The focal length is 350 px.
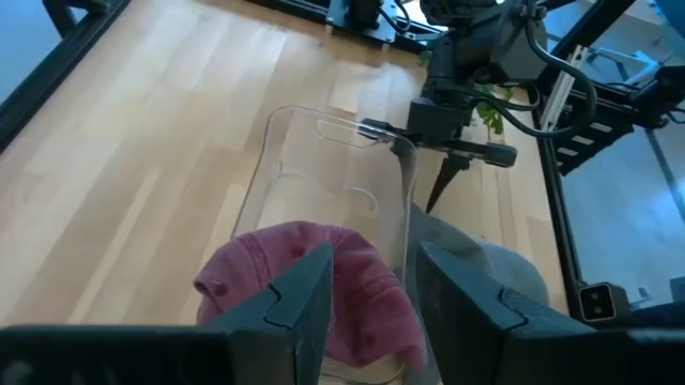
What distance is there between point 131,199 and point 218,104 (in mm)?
175

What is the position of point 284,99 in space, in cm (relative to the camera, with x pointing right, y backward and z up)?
(-9.2, -51.6, 14.3)

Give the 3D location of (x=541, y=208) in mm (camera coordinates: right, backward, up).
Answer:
(306, -539, -19)

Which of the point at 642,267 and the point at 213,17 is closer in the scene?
the point at 213,17

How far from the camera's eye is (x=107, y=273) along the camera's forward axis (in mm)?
346

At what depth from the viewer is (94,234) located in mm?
360

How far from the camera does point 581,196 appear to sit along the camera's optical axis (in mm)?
1792

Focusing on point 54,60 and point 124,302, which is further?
point 54,60

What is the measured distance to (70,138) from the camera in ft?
1.326

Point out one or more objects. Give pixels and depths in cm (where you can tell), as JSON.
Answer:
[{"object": "maroon cap", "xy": [373, 302], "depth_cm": 26.9}, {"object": "rounded transparent bin wall", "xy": [402, 203]}]

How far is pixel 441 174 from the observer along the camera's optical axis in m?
0.407

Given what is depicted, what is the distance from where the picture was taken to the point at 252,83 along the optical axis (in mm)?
516

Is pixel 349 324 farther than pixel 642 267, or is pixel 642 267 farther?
pixel 642 267

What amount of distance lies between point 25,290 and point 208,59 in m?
0.366

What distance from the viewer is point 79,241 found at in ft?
1.160

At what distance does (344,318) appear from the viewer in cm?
26.1

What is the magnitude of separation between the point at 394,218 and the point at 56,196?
389 mm

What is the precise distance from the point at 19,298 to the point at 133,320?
101mm
